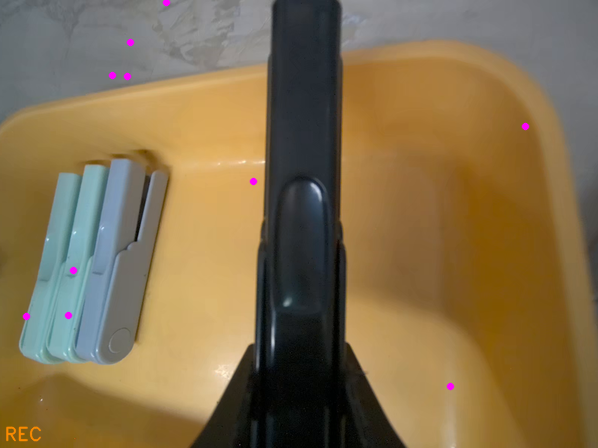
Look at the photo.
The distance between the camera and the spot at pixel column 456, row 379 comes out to 15.0 centimeters.
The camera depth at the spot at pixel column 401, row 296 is 16.3 centimeters.
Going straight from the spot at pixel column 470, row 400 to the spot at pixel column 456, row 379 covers 1.2 centimeters.
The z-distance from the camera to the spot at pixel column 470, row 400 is 14.7 centimeters.
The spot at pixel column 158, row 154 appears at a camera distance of 20.9 centimeters.
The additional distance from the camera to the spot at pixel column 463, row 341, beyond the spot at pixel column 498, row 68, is 4.4 centimeters.
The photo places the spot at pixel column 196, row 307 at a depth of 19.4 centimeters.
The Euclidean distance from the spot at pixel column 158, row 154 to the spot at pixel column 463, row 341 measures 25.4 centimeters.
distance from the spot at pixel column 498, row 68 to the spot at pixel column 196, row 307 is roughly 22.2 centimeters
